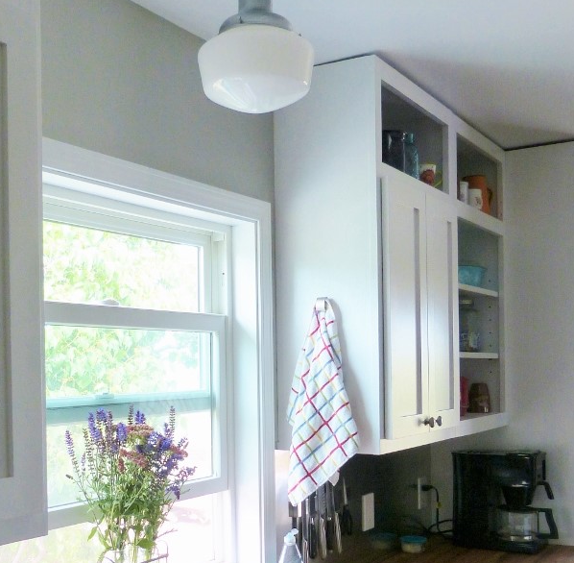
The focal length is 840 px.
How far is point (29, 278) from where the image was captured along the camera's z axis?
3.88 ft

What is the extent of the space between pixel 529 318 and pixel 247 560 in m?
1.63

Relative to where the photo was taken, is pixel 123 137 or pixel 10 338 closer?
pixel 10 338

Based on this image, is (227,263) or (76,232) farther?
(227,263)

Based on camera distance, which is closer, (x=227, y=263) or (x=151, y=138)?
(x=151, y=138)

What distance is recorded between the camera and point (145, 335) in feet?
7.12

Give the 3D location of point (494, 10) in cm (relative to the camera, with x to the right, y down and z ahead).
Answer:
(51, -66, 213)

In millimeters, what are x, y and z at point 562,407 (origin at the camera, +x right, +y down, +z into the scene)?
(1077, 495, 3333)

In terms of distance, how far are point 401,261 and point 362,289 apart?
0.58 feet

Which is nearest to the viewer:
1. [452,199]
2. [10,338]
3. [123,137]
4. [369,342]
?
[10,338]

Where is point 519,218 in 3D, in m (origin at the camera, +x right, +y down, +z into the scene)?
(0.94, -0.25, 3.48)

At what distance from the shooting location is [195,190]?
7.14ft

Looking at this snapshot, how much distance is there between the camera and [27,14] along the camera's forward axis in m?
1.23

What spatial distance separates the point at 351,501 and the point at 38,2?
2248 mm

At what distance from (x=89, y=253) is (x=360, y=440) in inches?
35.6

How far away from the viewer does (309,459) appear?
7.55ft

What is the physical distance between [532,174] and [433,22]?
1.43 m

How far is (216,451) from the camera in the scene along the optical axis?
2372mm

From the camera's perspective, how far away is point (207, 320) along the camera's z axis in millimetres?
2354

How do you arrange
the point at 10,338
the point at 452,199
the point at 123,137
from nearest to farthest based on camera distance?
the point at 10,338
the point at 123,137
the point at 452,199

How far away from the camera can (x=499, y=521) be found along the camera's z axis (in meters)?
3.25

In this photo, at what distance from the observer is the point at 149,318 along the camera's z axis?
215cm

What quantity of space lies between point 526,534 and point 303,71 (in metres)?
2.19
